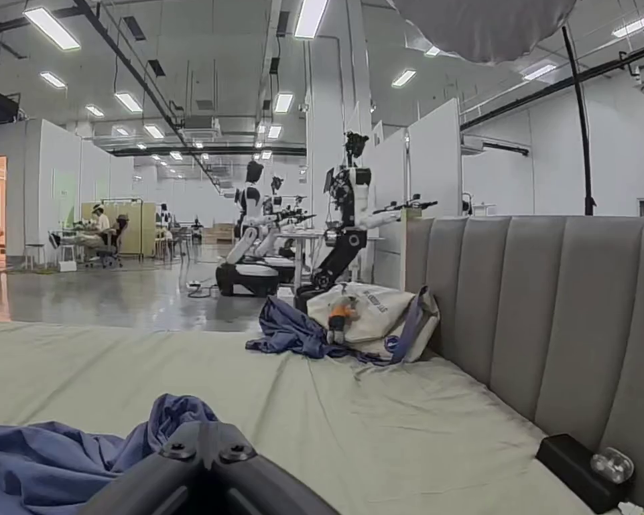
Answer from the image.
Operator: Is the point at (403, 71) less than 6 metres from the camera?
(1) Yes (2) No
Robot: (2) No
Operator: distance from camera to the point at (121, 228)?
(1) 6.41 metres (2) 12.56 metres
Robot: (1) 6.41 metres
Operator: What's the distance to the point at (309, 418) from the camera position?
(1) 1.30 metres (2) 0.61 metres (3) 2.80 metres (4) 6.04 metres
Robot: (2) 0.61 metres
